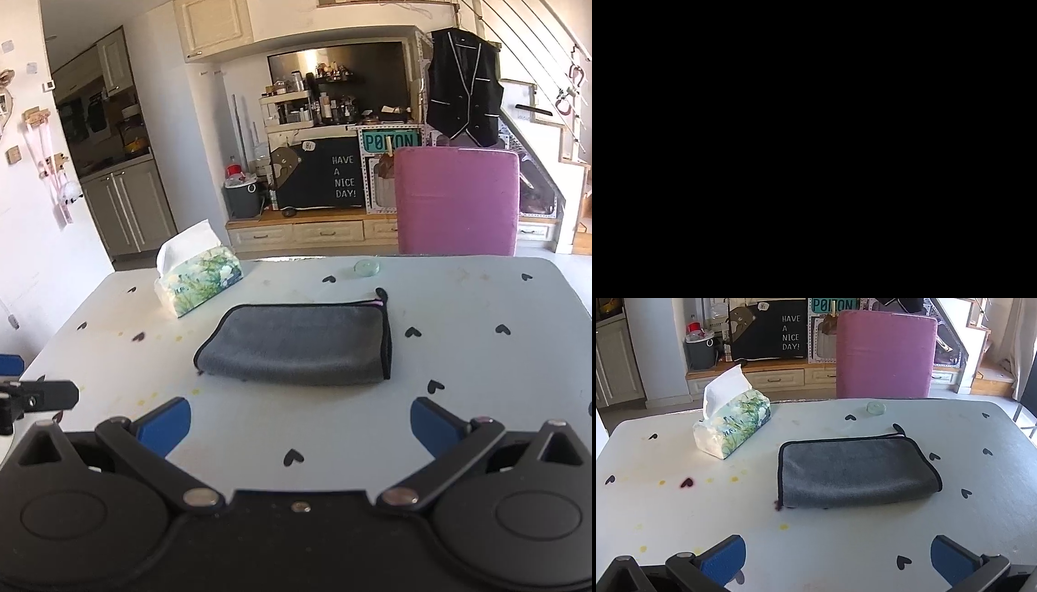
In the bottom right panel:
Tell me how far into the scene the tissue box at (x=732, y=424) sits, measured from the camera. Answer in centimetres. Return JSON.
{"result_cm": 53.7}
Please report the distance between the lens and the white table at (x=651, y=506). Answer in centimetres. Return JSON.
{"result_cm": 44.5}
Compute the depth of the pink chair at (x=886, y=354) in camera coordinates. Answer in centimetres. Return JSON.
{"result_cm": 186.6}
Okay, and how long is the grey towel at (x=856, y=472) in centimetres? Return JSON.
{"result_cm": 29.4}
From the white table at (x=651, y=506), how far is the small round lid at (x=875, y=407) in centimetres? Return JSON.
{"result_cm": 57.1}
